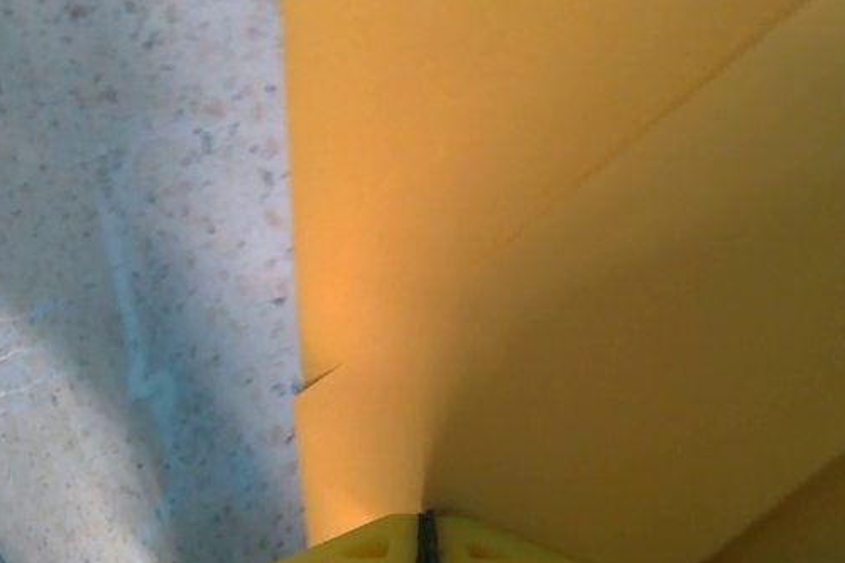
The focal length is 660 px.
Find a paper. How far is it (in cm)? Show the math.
Position in the image: (737, 300)
Edge pixels: (600, 174), (819, 469)
Size in the image = sqrt((819 - 600)^2 + (469 - 174)^2) = 367 px
Actual size: about 3.1 cm
Distance from the camera = focal length * actual size / size in the image = 660 * 3.1 / 367 = 5.6 cm
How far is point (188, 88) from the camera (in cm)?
11.1
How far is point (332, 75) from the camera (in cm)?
8.3
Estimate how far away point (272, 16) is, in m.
0.09
